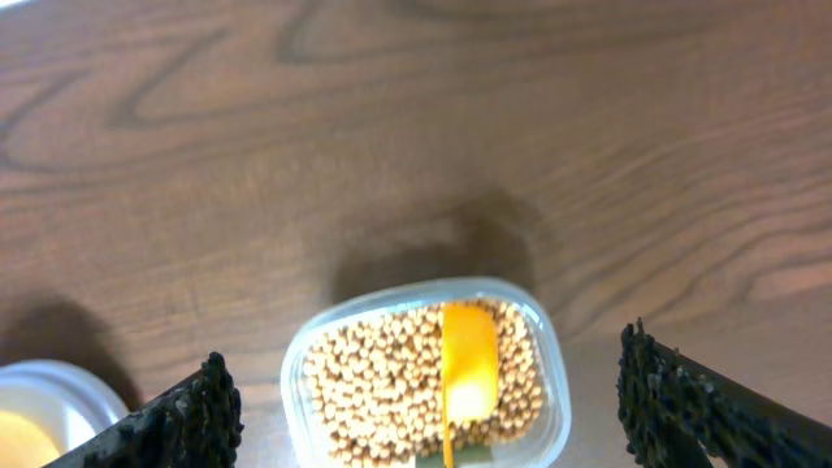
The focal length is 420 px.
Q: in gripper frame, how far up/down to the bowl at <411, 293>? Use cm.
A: Down by 6.3 centimeters.
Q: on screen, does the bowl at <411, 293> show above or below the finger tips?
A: Above.
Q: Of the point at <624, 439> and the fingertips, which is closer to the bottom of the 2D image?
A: The point at <624, 439>.
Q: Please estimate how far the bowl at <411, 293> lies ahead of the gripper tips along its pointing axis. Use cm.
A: 13.6 centimeters.
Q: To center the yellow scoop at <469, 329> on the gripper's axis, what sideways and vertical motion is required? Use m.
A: Right by 0.030 meters; down by 0.072 meters.
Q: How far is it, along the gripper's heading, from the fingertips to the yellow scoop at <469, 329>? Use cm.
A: 11.4 centimeters.
